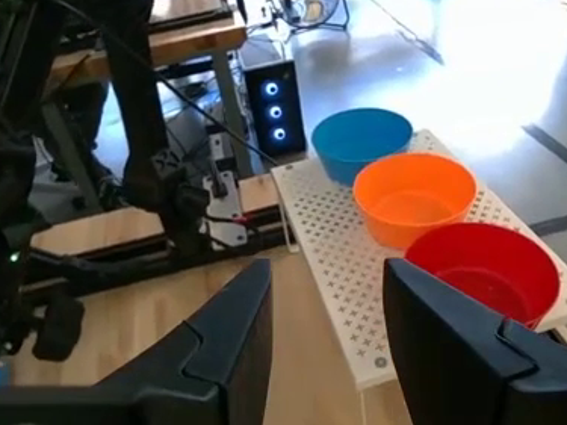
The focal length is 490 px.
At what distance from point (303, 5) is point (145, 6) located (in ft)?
11.911

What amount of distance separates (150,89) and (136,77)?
21 millimetres

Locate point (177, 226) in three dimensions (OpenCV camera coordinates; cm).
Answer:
(-14.2, 1.8, 66.7)

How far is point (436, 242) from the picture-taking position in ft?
1.415

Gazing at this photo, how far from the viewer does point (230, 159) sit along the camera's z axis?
6.668 feet

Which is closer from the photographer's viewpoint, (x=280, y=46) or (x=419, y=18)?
(x=280, y=46)

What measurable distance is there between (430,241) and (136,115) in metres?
0.363

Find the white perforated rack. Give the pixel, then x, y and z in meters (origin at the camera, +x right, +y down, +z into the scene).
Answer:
(339, 259), at (0.055, 0.046, 0.487)

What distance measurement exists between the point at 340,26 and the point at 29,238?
380.9 cm

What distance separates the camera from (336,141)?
60.9 centimetres

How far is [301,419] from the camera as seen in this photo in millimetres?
509

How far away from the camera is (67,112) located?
167.5cm

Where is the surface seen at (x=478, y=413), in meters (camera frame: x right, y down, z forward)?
(0.027, 0.027, 0.067)

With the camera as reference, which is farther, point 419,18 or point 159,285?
point 419,18

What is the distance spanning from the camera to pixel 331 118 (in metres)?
0.600

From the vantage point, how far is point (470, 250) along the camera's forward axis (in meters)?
0.434

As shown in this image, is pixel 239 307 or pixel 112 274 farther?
pixel 112 274

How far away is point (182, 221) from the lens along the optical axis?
661 mm
